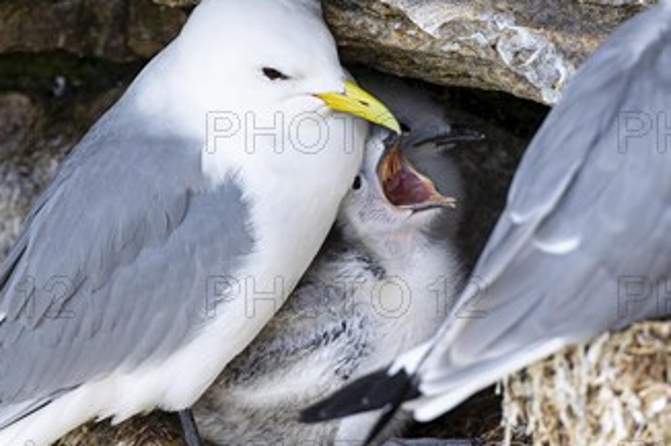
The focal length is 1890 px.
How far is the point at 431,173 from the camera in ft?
14.2

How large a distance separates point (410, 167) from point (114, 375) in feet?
2.76

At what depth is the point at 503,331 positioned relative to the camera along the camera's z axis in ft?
10.5

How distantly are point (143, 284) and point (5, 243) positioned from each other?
1.02 meters

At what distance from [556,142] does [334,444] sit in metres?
1.09

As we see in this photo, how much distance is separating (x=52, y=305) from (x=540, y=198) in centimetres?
107

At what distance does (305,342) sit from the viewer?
4.08 metres

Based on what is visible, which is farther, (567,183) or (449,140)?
(449,140)

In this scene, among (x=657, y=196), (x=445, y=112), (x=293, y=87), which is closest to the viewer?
(x=657, y=196)

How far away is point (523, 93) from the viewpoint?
395 centimetres

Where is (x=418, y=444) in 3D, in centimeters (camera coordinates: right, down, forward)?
(18, 48, 408)

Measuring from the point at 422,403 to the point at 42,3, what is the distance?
161 cm

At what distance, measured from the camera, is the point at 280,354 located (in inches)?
162

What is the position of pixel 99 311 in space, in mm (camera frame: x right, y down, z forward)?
(-464, 174, 3753)

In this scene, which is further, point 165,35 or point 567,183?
point 165,35

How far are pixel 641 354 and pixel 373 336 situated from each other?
1002 millimetres

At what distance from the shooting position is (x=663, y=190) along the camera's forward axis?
10.4 ft

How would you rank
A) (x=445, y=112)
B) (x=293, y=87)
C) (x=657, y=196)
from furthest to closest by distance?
(x=445, y=112)
(x=293, y=87)
(x=657, y=196)

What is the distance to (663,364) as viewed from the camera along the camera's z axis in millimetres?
3104

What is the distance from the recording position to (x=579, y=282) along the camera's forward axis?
3.17 meters

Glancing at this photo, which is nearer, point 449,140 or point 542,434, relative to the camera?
point 542,434

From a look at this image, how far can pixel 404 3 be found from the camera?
3775 millimetres

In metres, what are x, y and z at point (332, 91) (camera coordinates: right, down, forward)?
(-0.01, -0.26, 3.73)
